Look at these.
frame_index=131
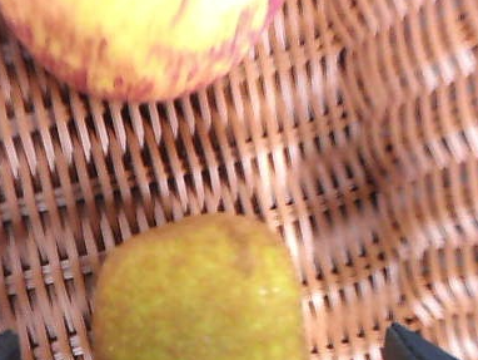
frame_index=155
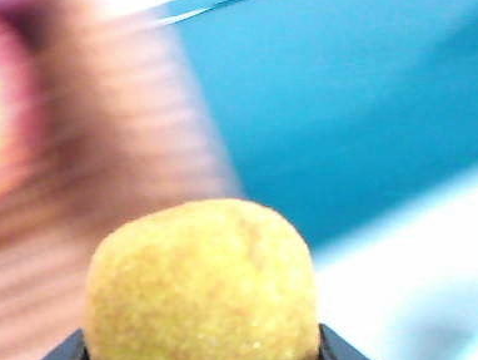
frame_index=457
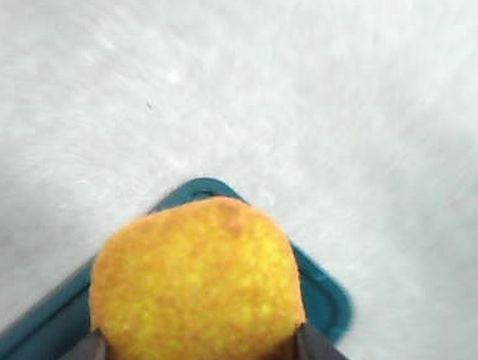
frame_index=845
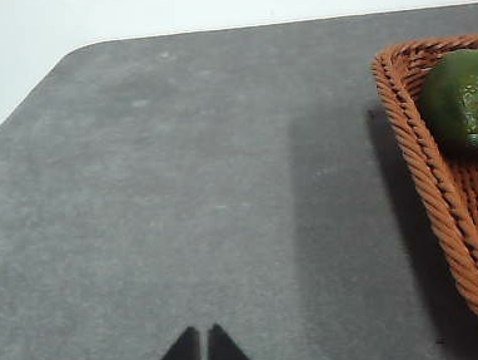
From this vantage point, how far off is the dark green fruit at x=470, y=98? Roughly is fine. 349 mm
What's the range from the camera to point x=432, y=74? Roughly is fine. 381 mm
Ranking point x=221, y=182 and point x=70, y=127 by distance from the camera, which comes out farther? point x=70, y=127
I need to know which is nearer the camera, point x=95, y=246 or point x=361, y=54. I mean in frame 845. point x=95, y=246
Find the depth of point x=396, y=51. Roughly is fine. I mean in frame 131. 164 mm
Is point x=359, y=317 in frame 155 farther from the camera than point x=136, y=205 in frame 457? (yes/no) no
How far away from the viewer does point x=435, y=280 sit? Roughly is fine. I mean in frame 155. 319 mm
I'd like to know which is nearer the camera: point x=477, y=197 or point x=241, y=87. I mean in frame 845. point x=477, y=197
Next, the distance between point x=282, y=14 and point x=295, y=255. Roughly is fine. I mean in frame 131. 74 mm
